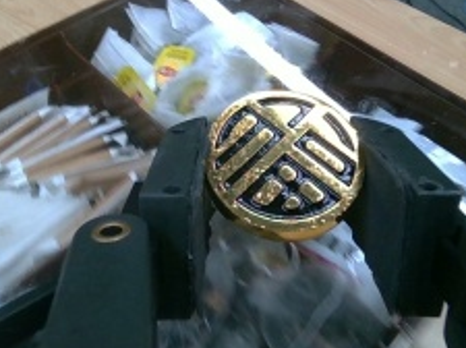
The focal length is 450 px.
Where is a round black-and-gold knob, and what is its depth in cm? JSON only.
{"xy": [284, 162], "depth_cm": 9.2}
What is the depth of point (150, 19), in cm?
30.6
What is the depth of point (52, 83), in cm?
27.2
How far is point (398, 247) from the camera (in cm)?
7.4
